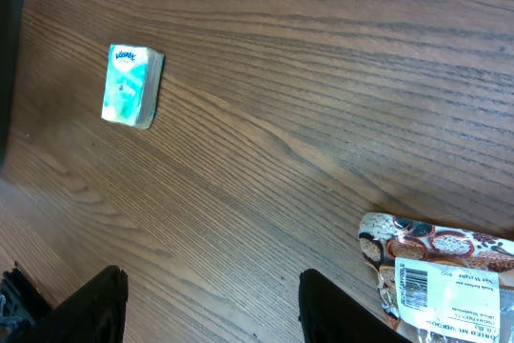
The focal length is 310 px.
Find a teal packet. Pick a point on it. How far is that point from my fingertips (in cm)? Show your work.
Where the fingertips would meet: at (219, 283), depth ≈ 9.5 cm
Teal packet: at (134, 61), depth ≈ 28.8 cm
Ahead = object depth − fingertip depth = 28.8 − 9.5 = 19.3 cm
Right of the fingertips ≈ -8.0 cm
Down from the fingertips ≈ -13.6 cm
Straight-line distance = √(ahead² + right² + down²) = √(19.3² + (-8.0)² + (-13.6)²) = 24.9 cm
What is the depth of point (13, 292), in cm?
44.6
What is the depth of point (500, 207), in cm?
18.8
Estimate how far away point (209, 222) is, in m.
0.29
